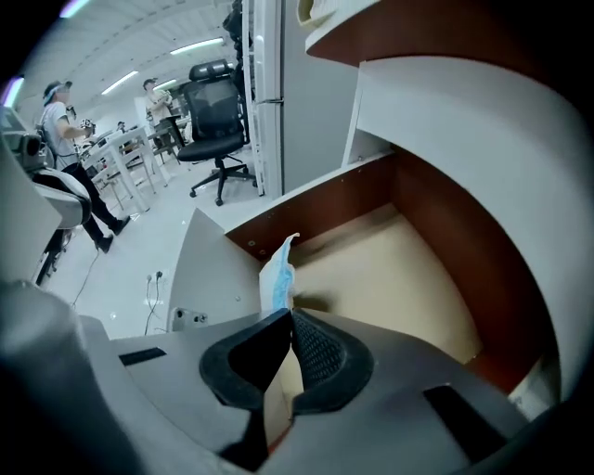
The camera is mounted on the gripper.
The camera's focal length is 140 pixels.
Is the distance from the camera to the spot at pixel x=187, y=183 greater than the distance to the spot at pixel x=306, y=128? yes
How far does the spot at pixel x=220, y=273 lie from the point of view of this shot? 15.6 cm
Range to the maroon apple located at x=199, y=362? maroon apple not visible
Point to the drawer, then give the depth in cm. x=398, y=270, 16.4 cm
